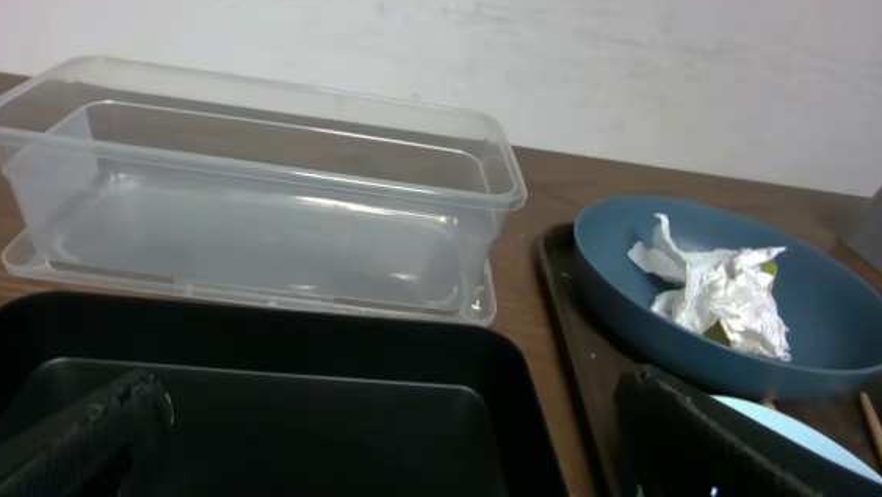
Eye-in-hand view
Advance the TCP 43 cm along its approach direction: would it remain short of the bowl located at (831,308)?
No.
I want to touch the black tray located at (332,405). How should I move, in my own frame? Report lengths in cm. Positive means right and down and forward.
-2.9, +14.1, +13.1
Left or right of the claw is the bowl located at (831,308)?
right
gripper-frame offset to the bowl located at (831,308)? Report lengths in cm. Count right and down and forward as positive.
+31.4, +14.3, +22.1
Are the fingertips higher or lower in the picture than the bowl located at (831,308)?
Lower.
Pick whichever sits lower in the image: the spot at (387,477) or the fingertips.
The spot at (387,477).
